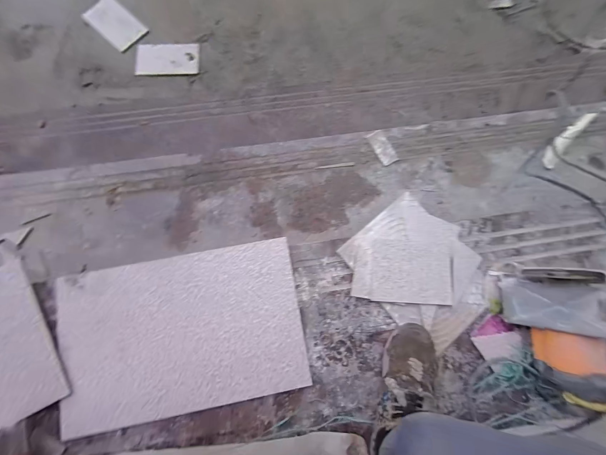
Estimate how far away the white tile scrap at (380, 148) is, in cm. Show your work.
Edge pixels: (372, 131), (392, 163)
Physical size ≈ 12.1 cm
Size in the image = √((392 - 372)² + (163 - 131)²) = 38 px
Focal length ≈ 260 px
Depth = focal length × physical size / size in the image = 260 × 12.1 / 38 = 82.8 cm
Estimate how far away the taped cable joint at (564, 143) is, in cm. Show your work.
Edge pixels: (589, 112), (544, 167)
Physical size ≈ 22.9 cm
Size in the image = √((589 - 544)² + (167 - 112)²) = 71 px
Depth = focal length × physical size / size in the image = 260 × 22.9 / 71 = 83.9 cm
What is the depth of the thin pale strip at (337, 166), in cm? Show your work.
Edge pixels: (314, 168), (355, 163)
Physical size ≈ 13.0 cm
Size in the image = √((355 - 314)² + (168 - 163)²) = 41 px
Depth = focal length × physical size / size in the image = 260 × 13.0 / 41 = 82.4 cm
